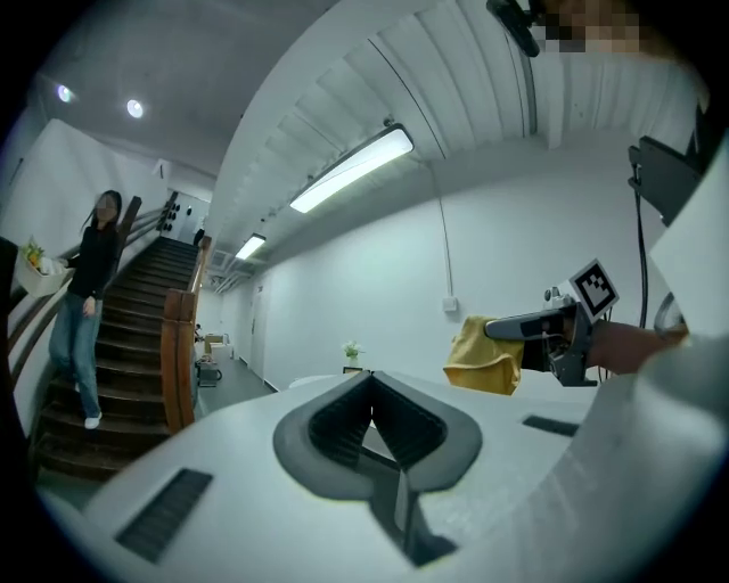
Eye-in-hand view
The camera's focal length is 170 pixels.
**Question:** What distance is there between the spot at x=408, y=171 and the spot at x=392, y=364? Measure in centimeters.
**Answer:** approx 175 cm

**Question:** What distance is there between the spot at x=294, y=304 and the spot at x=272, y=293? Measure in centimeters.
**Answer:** approx 89 cm

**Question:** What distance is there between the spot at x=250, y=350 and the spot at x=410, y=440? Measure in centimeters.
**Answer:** approx 429 cm

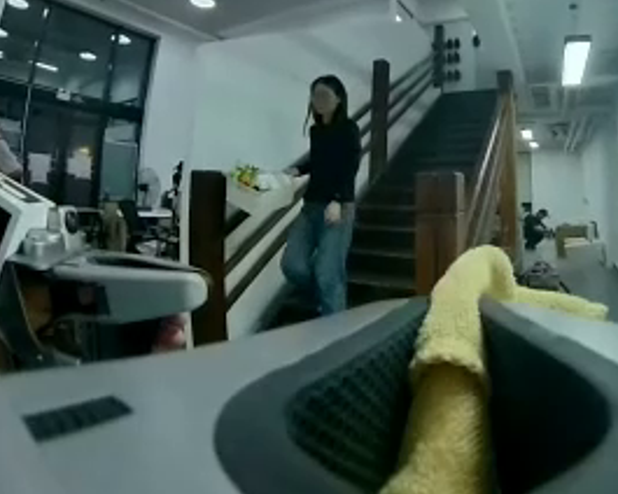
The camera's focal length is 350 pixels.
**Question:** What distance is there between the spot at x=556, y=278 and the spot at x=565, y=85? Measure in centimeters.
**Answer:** approx 194 cm

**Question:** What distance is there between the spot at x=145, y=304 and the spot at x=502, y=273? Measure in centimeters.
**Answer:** approx 23 cm

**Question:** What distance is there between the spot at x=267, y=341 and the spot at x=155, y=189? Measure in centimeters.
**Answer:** approx 453 cm

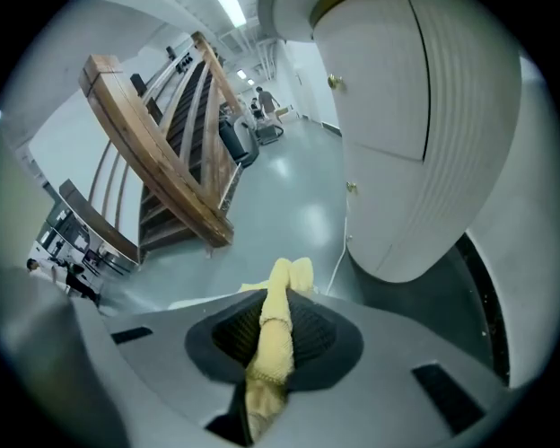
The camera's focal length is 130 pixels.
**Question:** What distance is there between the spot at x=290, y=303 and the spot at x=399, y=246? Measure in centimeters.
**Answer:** approx 32 cm

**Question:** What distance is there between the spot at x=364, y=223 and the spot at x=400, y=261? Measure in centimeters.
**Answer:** approx 15 cm

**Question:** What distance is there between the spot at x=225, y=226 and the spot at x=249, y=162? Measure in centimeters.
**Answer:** approx 124 cm

